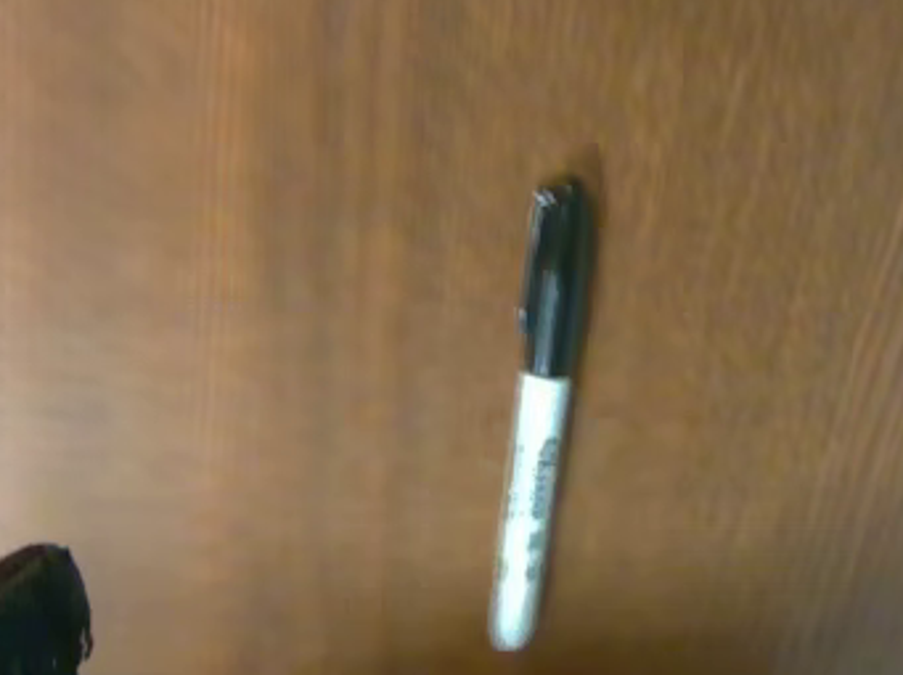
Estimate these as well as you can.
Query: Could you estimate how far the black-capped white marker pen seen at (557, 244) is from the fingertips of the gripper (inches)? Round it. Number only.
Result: 5
